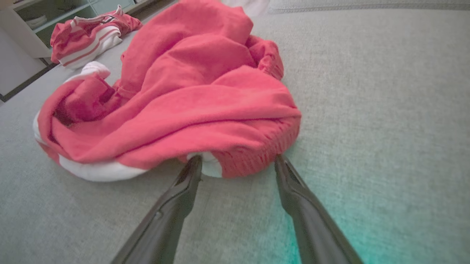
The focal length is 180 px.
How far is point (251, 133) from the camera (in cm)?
9.3
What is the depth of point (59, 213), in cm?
13.7
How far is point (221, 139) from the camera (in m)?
0.09
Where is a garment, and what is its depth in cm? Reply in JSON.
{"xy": [198, 100], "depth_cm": 10.8}
